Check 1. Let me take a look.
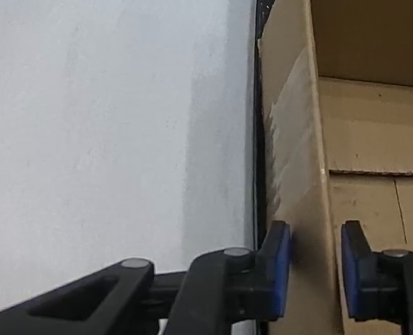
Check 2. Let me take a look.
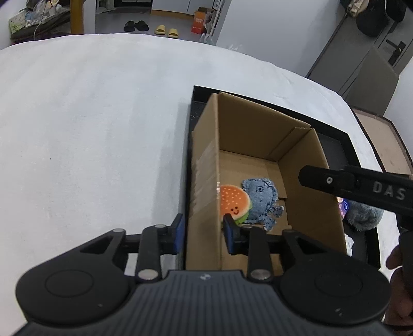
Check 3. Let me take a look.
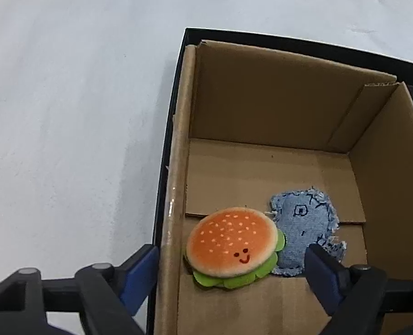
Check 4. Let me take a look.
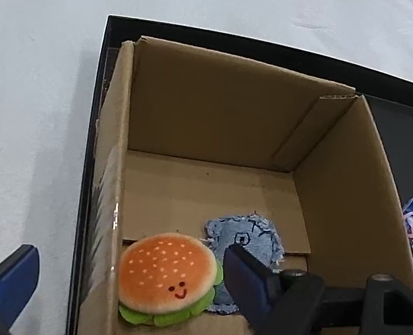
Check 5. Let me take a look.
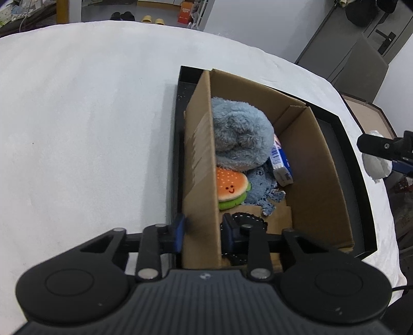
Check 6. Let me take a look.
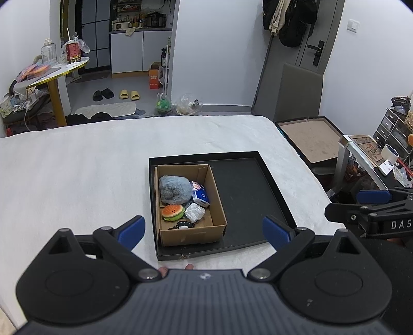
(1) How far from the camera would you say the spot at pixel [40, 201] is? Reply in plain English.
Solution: Around 47.7 centimetres.
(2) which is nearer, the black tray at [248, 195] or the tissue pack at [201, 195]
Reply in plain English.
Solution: Going with the tissue pack.
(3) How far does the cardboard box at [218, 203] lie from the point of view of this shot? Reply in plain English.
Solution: The camera is 47.5 centimetres from the cardboard box at [218, 203].
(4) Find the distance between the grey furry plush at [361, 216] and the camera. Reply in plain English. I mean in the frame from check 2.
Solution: The grey furry plush at [361, 216] sits about 26.8 centimetres away.
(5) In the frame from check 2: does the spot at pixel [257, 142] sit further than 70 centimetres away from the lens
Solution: Nope.
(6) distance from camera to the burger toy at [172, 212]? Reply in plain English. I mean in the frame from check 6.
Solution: The burger toy at [172, 212] sits about 49.2 centimetres away.
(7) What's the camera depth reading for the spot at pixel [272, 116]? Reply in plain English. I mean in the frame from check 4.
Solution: I'd estimate 25.9 centimetres.
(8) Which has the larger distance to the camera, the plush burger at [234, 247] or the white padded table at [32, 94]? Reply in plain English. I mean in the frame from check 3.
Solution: the white padded table
